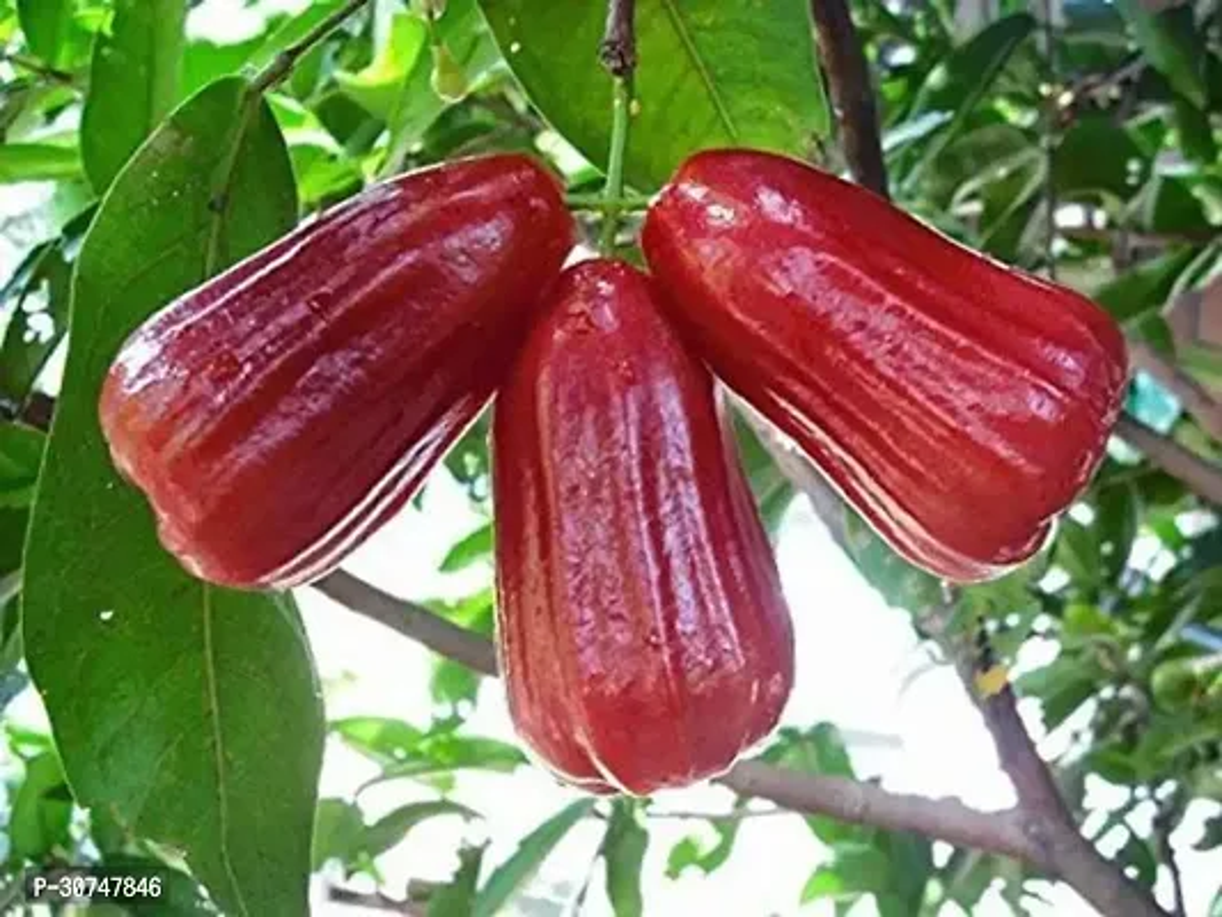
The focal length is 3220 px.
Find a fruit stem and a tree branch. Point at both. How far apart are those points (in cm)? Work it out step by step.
Fruit stem: at (615, 163), depth ~ 50.0 cm
Tree branch: at (748, 771), depth ~ 68.5 cm
Offset in the image plane ~ 11.6 cm
Depth offset = 68.5 - 50.0 = 18.5 cm
Total distance = sqrt(offset in the image plane**2 + depth offset**2) = sqrt(11.6**2 + 18.5**2) = 21.8 cm
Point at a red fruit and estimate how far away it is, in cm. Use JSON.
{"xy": [627, 551], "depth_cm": 47.2}
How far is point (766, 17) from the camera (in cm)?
55.6
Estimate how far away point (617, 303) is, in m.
0.484
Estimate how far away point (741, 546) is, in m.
0.482
